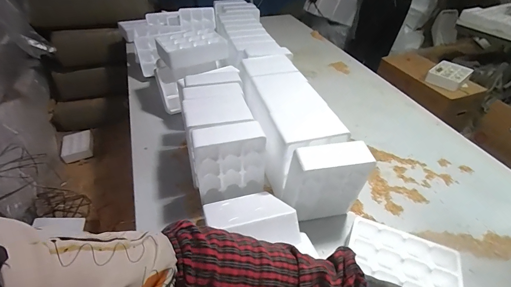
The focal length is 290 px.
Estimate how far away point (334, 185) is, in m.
0.71
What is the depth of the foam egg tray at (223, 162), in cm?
78.8
